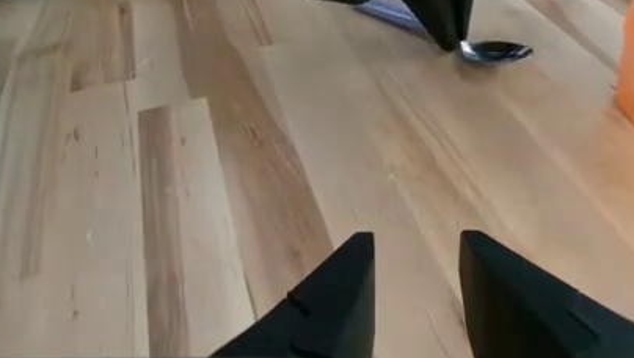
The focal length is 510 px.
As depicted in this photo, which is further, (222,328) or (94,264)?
(94,264)

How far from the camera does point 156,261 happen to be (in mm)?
256

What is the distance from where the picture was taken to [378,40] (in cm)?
37.8

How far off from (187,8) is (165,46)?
0.059 m

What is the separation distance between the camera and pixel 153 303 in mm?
239

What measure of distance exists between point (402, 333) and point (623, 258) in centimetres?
11.3

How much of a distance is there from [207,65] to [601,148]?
0.268 metres

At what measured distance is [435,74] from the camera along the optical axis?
34.2 cm

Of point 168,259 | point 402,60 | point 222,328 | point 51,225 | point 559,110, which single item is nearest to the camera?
point 222,328

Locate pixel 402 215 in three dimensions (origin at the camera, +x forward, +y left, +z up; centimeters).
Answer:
(25.9, -4.4, -1.9)

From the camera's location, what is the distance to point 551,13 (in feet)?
1.264

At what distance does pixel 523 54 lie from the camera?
1.144 feet

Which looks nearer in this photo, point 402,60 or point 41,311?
point 41,311

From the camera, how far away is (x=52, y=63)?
1.286ft

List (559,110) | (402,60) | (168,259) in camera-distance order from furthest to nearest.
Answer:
1. (402,60)
2. (559,110)
3. (168,259)

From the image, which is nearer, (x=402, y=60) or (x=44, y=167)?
(x=44, y=167)

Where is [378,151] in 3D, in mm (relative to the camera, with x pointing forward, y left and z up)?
(295, -37, 16)

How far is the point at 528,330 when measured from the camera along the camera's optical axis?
0.068 m

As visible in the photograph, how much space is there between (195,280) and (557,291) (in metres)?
0.198

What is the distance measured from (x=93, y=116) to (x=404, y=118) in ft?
0.652

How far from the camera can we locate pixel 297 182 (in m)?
0.284

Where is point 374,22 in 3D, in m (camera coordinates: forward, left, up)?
(0.397, -0.046, 0.124)

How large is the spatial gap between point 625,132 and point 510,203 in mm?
96
